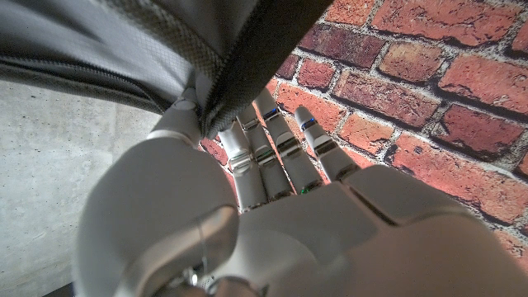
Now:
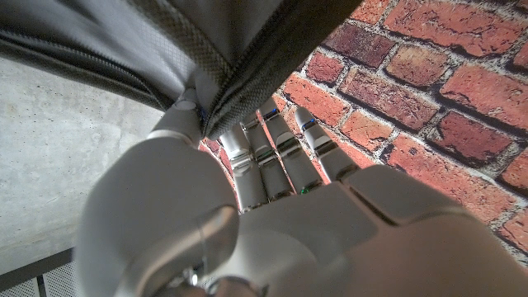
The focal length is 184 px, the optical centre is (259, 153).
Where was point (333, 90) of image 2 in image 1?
[327, 95]
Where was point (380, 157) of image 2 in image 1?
[384, 159]
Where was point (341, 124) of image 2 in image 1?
[339, 129]
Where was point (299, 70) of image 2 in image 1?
[290, 79]
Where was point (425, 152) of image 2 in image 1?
[431, 149]
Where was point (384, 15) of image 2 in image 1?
[370, 15]
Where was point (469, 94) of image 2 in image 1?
[470, 85]
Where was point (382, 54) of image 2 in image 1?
[373, 53]
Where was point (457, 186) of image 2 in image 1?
[472, 183]
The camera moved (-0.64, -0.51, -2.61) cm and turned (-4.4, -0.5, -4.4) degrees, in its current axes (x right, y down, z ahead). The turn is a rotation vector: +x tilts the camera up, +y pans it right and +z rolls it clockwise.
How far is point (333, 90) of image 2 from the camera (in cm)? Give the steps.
Match in image 1: (327, 95)
Lens distortion: small, but non-square pixels can throw off triangulation
Depth by eye ≈ 43.9 cm
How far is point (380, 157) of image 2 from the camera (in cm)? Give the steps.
Match in image 1: (384, 159)
Lens distortion: small
Without the rotation = (384, 159) rotated by (4.4, 0.5, 4.4) degrees = (386, 155)
Parallax in x = 386 − 380 = 6 px, too small to triangulate
Depth by eye ≈ 38.3 cm
